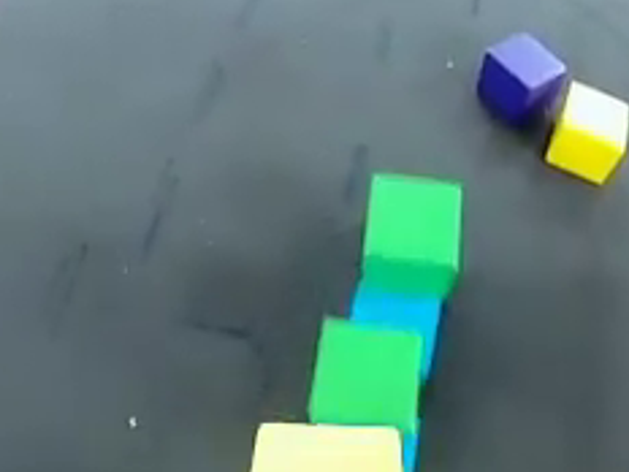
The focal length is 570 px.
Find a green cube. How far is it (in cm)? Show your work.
Location: (413, 240)
Opposite edges: (407, 293), (420, 179)
Apparent size = √((420 − 407)² + (293 − 179)²) = 115 px
Real size ≈ 3.8 cm
Depth = focal length × real size / apparent size = 570 × 3.8 / 115 = 18.8 cm
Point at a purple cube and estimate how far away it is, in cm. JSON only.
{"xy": [521, 77], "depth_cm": 23.8}
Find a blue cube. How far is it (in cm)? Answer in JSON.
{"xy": [378, 307], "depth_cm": 20.2}
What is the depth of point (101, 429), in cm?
22.0
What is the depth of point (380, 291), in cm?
20.3
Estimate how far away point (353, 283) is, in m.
0.24
